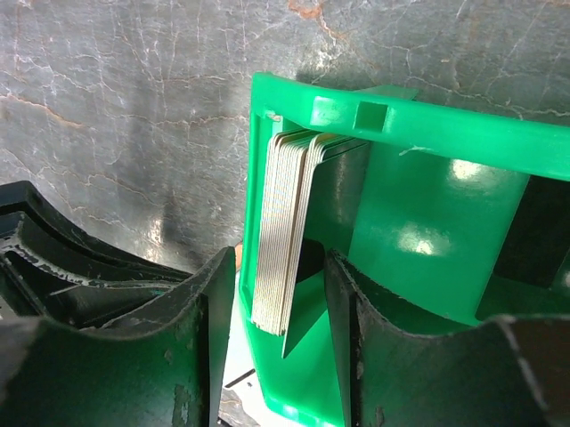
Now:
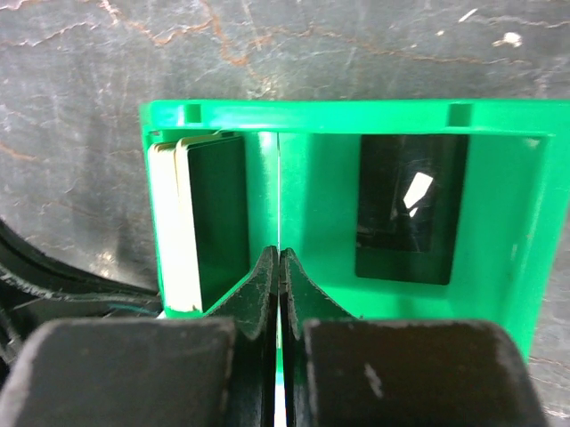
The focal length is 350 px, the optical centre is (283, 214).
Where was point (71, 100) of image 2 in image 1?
[116, 62]
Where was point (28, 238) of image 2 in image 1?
[75, 210]
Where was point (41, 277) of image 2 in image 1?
[79, 261]
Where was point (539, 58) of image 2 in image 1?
out of view
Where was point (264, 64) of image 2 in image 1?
[343, 16]
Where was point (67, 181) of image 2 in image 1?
[112, 151]
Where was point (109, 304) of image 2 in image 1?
[152, 291]
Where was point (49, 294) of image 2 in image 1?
[86, 282]
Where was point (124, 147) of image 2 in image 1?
[172, 116]
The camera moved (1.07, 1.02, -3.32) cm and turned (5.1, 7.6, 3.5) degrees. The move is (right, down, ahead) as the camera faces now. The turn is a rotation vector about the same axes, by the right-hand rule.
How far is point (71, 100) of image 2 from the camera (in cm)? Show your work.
Same point in image 1: (116, 62)
Lens distortion: small
With the camera's turn undone = (116, 62) rotated by (-5.1, -7.6, -3.5) degrees = (53, 100)
Parallax in x = 53 − 71 = -18 px
Pixels from centre = 53 − 283 = -230 px
Depth = (focal length × move right − pixels from centre × move ahead) ÷ parallax = (350 × 1.07 − (-230) × (-3.32)) ÷ (-18) = (374.5 − 763.6) ÷ (-18) = -389.1 ÷ (-18) = 21.6 cm
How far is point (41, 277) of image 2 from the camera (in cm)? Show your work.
Same point in image 1: (79, 261)
Lens distortion: small
With the camera's turn undone = (79, 261) rotated by (-5.1, -7.6, -3.5) degrees = (11, 315)
Parallax in y = 315 − 277 = 38 px
Pixels from centre = 315 − 214 = 101 px
Depth = (focal length × move down − pixels from centre × move ahead) ÷ parallax = (350 × 1.02 − 101 × (-3.32)) ÷ 38 = (357 − (-335.32)) ÷ 38 = 692.32 ÷ 38 = 18.2 cm
